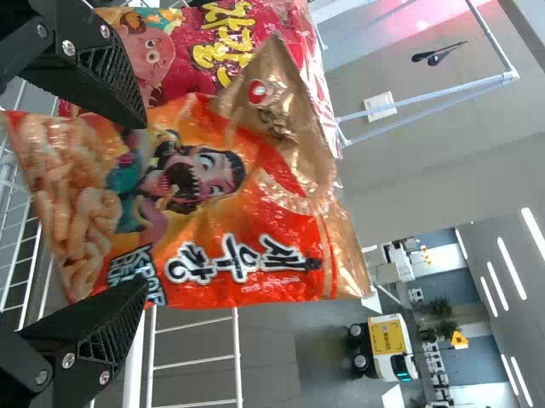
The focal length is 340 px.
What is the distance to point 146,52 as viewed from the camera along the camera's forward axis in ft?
0.829

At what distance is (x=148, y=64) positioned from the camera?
0.823ft

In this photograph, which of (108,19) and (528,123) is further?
(528,123)

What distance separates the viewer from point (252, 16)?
0.279m

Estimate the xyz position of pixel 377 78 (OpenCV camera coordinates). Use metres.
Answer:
(0.456, -0.558, 1.506)

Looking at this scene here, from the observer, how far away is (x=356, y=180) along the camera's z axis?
1370 mm

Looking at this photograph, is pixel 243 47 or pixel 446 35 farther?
pixel 446 35

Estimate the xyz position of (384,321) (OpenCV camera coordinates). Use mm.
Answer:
(1334, 1486, 4125)

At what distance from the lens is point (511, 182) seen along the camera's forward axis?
1.411 m

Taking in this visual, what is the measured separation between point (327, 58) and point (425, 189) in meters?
0.830

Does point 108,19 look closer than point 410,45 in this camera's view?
Yes

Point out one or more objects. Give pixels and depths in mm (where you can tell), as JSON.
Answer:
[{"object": "pink bag", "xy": [192, 51], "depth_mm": 253}, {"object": "orange bag", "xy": [214, 213]}]

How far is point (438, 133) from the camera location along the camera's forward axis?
127.8 cm

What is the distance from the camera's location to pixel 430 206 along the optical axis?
61.41 inches

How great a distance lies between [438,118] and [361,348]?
3.579 metres

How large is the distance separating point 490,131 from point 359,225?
0.693 m

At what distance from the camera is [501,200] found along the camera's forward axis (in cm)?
157.0

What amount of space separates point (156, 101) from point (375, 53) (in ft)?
5.143
